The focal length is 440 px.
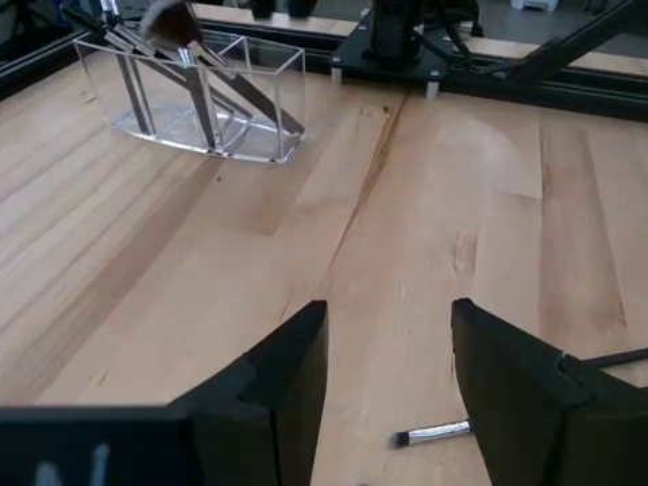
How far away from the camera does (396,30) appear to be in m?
0.450

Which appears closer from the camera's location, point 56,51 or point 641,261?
point 641,261

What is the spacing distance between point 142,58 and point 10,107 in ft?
0.631

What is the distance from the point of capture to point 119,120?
431 mm

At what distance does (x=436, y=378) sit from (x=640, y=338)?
12.8 centimetres

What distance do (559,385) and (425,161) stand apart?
0.333 m

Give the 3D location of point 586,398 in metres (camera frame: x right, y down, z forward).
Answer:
(0.037, 0.022, 0.058)

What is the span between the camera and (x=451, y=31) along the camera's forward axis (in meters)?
0.476

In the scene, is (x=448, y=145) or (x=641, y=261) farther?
(x=448, y=145)

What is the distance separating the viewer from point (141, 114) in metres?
0.416

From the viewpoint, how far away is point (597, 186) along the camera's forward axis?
349mm

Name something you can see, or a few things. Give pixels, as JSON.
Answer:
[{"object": "clear holder", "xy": [197, 92]}]

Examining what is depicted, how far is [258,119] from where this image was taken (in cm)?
41.1

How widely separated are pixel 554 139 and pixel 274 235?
0.284m

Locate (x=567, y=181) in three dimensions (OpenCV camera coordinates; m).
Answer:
(0.205, -0.052, 0.354)

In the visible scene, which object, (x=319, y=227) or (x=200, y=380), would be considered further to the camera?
(x=319, y=227)

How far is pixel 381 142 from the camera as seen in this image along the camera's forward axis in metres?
0.400

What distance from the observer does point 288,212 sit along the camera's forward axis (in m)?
0.330
